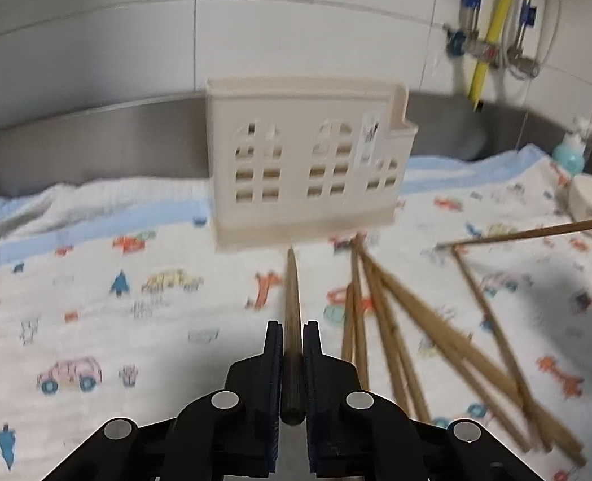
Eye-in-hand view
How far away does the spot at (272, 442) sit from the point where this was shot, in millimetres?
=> about 72 mm
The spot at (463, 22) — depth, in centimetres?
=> about 41.3 cm
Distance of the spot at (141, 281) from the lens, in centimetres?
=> about 26.8 cm
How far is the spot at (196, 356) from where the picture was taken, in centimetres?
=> about 21.9 cm
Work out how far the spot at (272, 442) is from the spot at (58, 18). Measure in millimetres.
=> about 396 mm
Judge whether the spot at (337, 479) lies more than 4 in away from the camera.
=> yes
